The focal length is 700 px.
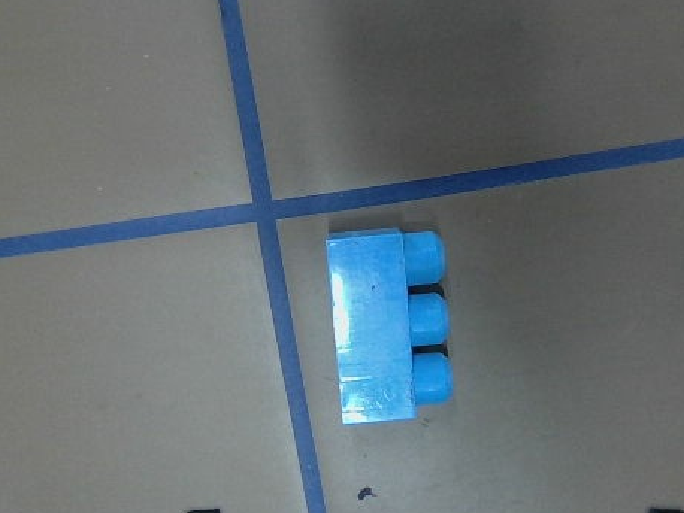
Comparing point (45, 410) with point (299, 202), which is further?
point (45, 410)

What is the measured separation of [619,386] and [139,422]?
0.873ft

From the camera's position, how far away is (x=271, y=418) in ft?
1.281

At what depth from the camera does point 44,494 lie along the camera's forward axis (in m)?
0.406

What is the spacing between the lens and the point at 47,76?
0.354 meters

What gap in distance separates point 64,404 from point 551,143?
296 mm

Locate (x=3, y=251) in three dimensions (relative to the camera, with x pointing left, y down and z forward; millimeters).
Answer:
(176, -3, 378)

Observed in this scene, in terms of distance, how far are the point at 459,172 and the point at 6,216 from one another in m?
0.234

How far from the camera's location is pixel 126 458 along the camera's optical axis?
15.68 inches

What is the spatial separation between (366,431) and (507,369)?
0.086 metres

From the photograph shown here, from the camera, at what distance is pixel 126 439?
15.55 inches

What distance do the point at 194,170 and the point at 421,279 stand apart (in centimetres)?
12.9

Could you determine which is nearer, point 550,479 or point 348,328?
point 348,328

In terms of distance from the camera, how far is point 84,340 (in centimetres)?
38.3

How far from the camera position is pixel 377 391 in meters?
0.358

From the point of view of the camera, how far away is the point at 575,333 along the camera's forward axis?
14.66 inches

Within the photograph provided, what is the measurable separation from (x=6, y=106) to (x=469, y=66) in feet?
0.754

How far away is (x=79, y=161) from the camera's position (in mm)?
363

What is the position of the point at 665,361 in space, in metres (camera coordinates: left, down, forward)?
(-0.179, 0.058, 0.374)

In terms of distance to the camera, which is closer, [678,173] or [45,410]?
[678,173]

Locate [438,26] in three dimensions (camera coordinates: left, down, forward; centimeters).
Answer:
(-4.7, -11.3, 34.2)
